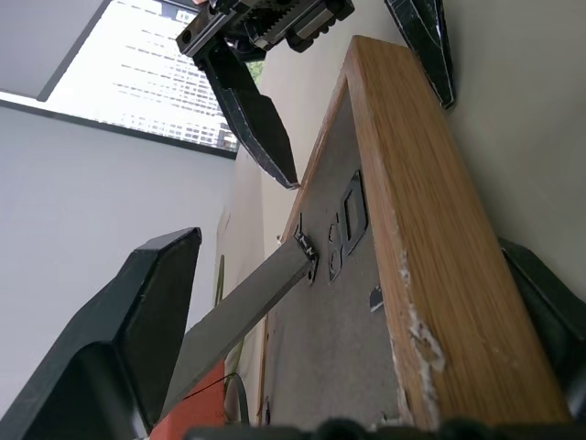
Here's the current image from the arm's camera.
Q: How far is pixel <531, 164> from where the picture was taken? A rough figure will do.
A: About 4 in.
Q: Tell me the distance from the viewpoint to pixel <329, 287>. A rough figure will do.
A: About 5 in.
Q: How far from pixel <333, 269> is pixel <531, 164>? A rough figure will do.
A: About 3 in.
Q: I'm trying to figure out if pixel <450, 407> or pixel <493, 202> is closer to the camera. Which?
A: Pixel <450, 407>.
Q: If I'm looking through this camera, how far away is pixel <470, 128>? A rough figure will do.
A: About 4 in.
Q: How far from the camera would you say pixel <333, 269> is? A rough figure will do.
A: About 5 in.
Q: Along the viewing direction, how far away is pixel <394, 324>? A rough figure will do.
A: About 3 in.
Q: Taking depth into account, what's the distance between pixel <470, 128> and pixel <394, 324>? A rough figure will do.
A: About 3 in.
